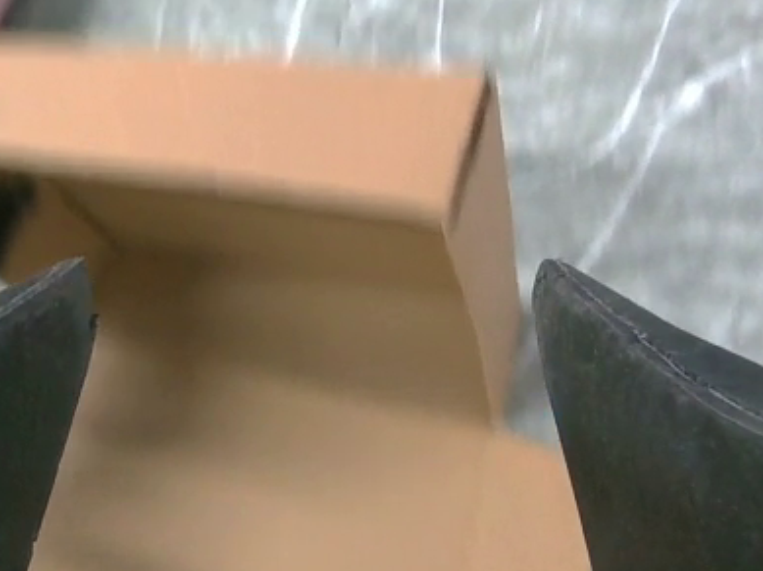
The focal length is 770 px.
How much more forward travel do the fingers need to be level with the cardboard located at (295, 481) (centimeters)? 5.4 cm.
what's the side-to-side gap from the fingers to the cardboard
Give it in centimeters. Left by 1.7 cm.
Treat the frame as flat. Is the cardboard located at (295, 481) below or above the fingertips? Below.
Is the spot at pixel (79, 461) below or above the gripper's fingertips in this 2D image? Below.
